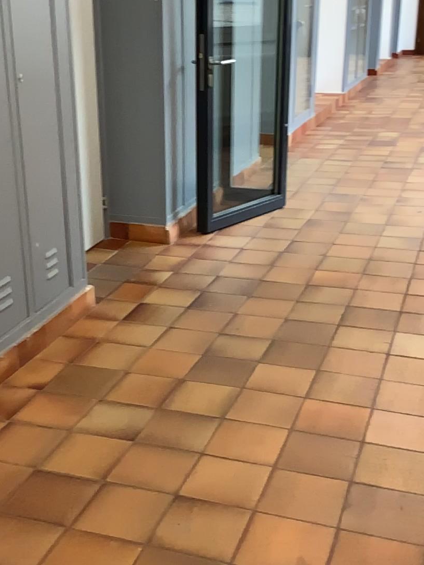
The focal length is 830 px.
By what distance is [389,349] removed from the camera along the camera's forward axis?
3.62 meters

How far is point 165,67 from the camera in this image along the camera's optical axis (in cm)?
488

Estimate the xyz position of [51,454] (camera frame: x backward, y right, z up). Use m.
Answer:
(-2.80, -0.54, -0.59)

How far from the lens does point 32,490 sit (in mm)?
2603

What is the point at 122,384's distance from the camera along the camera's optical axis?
129 inches

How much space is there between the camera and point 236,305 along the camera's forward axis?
4.09 metres

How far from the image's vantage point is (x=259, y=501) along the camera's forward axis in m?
2.55

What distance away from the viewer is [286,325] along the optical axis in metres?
3.85

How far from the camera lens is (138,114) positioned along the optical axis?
4.91 metres

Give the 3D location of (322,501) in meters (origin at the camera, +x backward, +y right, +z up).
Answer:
(-2.55, 0.33, -0.67)

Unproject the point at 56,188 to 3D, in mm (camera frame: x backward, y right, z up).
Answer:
(-3652, -691, 418)

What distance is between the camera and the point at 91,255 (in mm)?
4816
